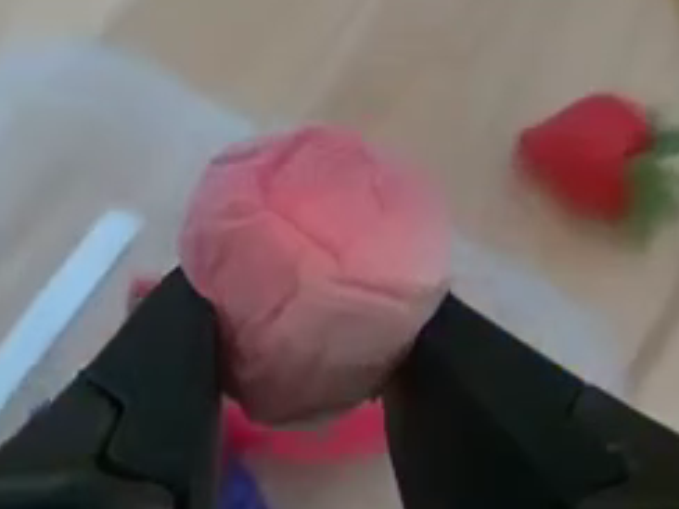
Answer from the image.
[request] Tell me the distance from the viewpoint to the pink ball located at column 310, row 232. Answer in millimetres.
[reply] 87 millimetres
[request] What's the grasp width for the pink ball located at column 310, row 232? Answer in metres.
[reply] 0.025 metres
